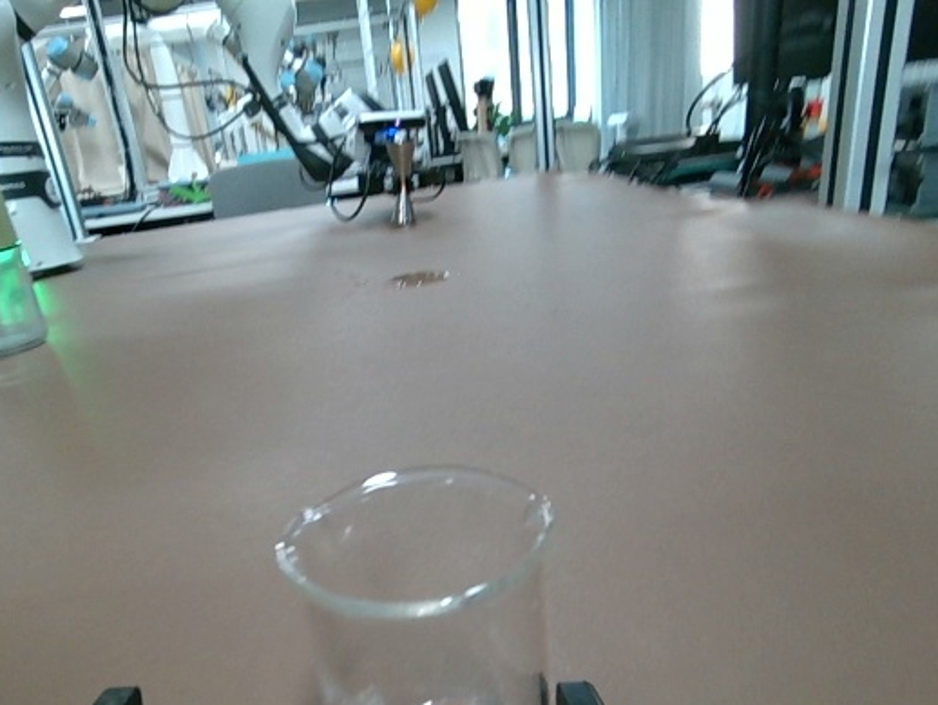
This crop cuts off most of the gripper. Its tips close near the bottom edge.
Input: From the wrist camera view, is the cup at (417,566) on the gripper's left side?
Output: No
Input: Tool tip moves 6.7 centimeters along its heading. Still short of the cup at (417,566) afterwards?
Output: No
